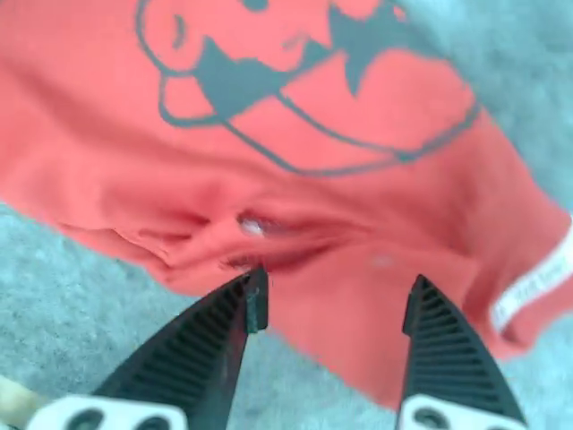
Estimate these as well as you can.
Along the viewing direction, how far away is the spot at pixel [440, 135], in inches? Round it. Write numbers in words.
Six inches

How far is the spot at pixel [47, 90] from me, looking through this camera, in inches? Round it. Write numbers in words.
Six inches

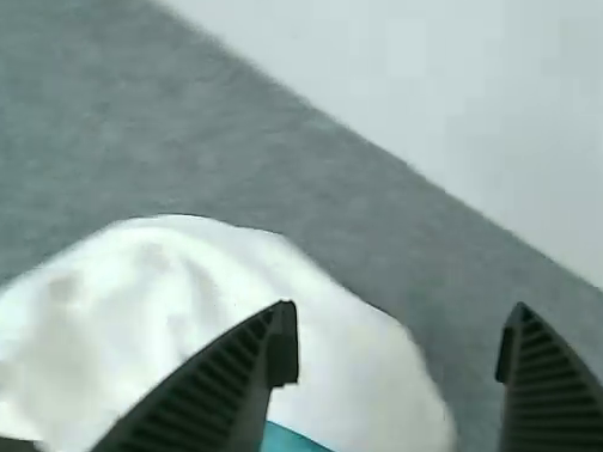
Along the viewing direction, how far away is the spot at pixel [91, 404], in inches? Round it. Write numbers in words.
Nine inches

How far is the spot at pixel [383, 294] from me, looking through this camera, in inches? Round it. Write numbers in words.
Fifteen inches

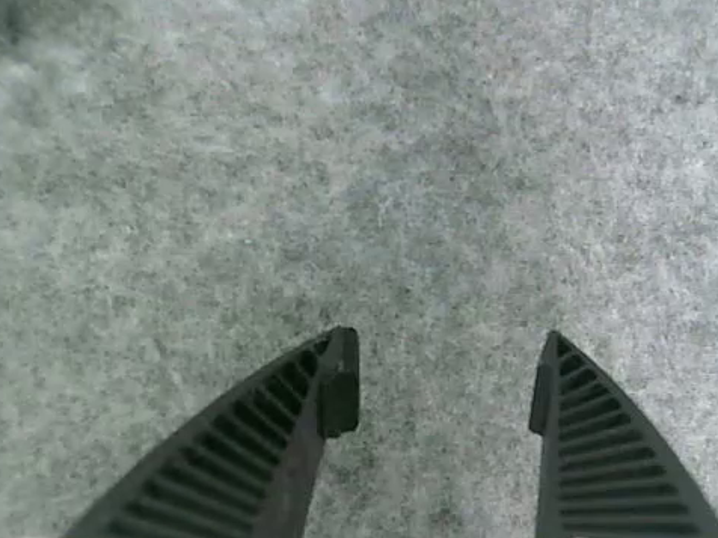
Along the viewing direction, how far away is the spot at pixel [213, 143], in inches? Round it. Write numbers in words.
Six inches

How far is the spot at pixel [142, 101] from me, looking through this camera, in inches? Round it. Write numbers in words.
Six inches

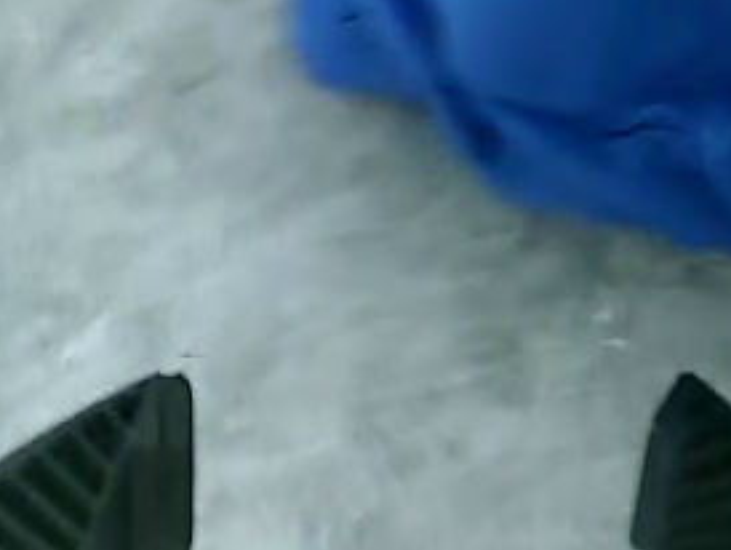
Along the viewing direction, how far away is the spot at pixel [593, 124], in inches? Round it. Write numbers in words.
Six inches

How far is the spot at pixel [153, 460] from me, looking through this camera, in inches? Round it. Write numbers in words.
Five inches

